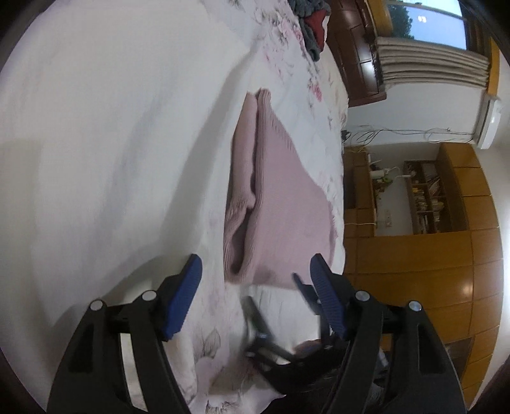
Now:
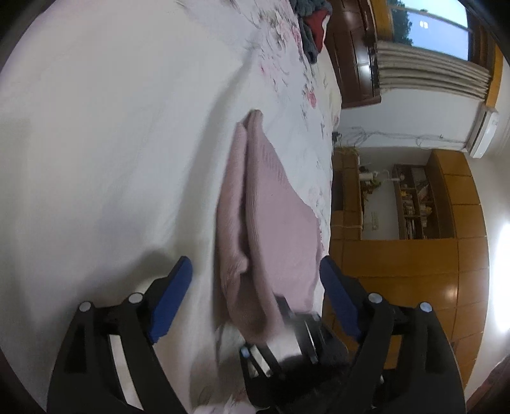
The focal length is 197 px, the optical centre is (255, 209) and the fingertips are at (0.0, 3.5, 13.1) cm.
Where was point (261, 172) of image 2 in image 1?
[270, 136]
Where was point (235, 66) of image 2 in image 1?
[242, 51]
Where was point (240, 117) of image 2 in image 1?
[251, 91]
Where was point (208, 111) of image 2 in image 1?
[221, 83]
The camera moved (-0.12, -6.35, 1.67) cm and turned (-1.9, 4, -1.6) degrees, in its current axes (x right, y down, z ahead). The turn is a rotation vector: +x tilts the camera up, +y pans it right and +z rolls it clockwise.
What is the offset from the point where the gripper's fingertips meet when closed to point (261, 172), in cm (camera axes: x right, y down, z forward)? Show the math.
In image 1: (270, 136)
Lens distortion: too large to triangulate
Depth by eye ≈ 21.3 cm
Right of the camera = (x - centre x) * depth / focal length = (261 - 255) * 21.3 / 197 = 0.6 cm
Down from the camera = (y - centre y) * depth / focal length = (172 - 209) * 21.3 / 197 = -4.0 cm
Offset = (right, down, depth) - fingertips = (0.6, -4.0, 21.3) - (0.0, 3.5, 13.1) = (0.6, -7.5, 8.2) cm
Between the fingers? no
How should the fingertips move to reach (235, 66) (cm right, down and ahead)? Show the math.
In image 1: (242, 51)
Lens distortion: too large to triangulate
Depth by eye ≈ 18.0 cm
Right of the camera ≈ -2.4 cm
Down from the camera ≈ -16.4 cm
Offset = (right, down, depth) - fingertips = (-2.4, -16.4, 18.0) - (0.0, 3.5, 13.1) = (-2.4, -19.9, 4.9) cm
Between the fingers? no
